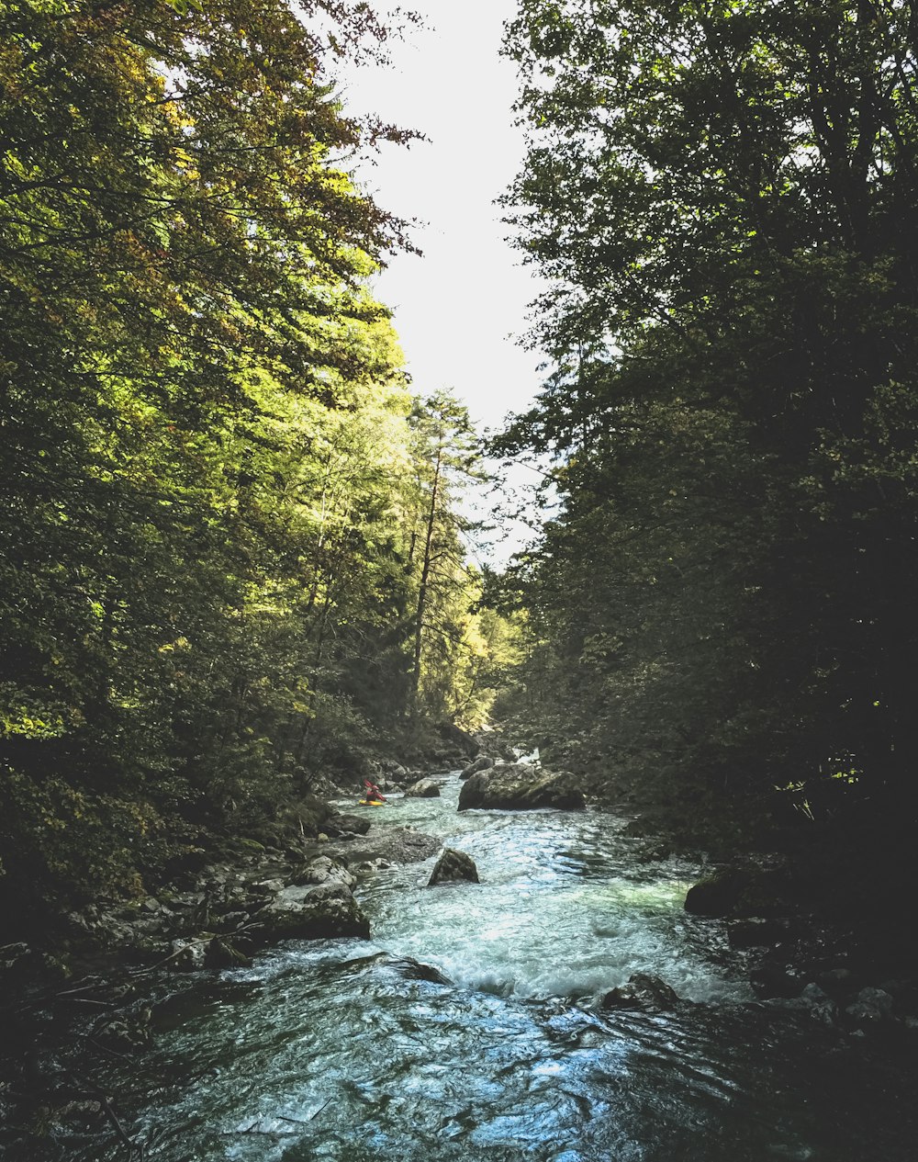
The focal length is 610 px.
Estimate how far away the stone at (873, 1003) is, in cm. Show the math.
Edges: (849, 1008), (892, 1008)
Real size ≈ 39.0 cm
Size in the image = 892 − 849 = 43 px
Distance = focal length × real size ÷ size in the image = 610 × 39.0 ÷ 43 = 553.3 cm
